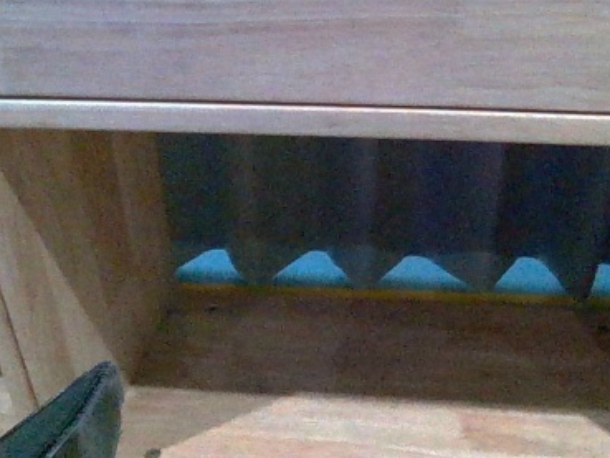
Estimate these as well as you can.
Depth check: which is nearer the camera, the spot at (257, 238) or the spot at (364, 123)? Return JSON.

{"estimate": "spot at (364, 123)"}

camera to the spot at (549, 311) distance pls
Report lengths in cm. No need to be exact. Return JSON.

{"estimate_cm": 81}

Estimate depth: the spot at (359, 190). Report lengths in cm. No need to be exact. Return JSON.

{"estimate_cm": 79}

I want to know how far the spot at (53, 422) is from the spot at (364, 123). Report lengths in cm. No need to be exact. Return JSON.

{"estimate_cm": 31}

Say the depth of the spot at (53, 422). Report lengths in cm. No need to be exact. Return JSON.

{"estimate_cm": 8}

From this vantage point, how far off is the spot at (247, 123) (cm)? No need to be exact. Return JSON.

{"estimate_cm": 39}

Kindly provide the distance between the spot at (549, 311) and the spot at (266, 124). Report lengths in cm. No need to be exact. Return JSON.

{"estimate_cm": 56}

